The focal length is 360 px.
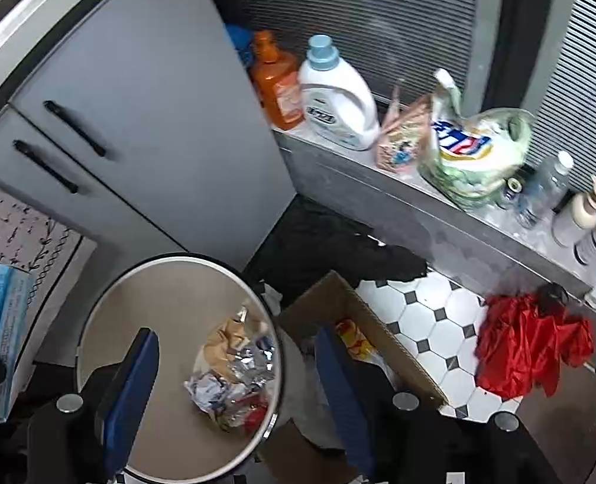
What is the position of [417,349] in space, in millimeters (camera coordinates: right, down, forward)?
(334, 288, 926)

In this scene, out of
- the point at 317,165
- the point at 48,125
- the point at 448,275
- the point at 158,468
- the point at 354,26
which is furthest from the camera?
the point at 448,275

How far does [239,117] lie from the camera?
0.677m

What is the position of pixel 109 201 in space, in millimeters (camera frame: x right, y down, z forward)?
(-284, -62, 499)

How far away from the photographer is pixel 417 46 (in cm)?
53.7

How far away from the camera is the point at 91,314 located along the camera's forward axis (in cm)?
35.7

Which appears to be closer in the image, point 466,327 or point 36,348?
point 36,348

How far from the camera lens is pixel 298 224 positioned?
3.452ft

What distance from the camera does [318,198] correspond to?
1038 mm

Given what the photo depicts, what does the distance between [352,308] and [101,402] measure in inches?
24.93

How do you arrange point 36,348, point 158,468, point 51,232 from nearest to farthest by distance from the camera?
point 158,468 < point 51,232 < point 36,348

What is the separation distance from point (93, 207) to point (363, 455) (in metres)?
0.522

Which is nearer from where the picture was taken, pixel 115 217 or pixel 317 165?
pixel 115 217

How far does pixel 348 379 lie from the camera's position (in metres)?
0.091

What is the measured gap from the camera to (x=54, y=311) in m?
0.453

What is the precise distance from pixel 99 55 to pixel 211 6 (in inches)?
8.40

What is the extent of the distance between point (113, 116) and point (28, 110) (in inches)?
5.12

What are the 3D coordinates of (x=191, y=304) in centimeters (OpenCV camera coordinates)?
(-13.6, 8.1, 45.4)

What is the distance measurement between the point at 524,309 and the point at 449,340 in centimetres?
26.1

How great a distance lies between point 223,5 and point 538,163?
0.695m

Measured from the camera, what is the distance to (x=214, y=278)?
0.369m

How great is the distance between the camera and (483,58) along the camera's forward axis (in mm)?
477
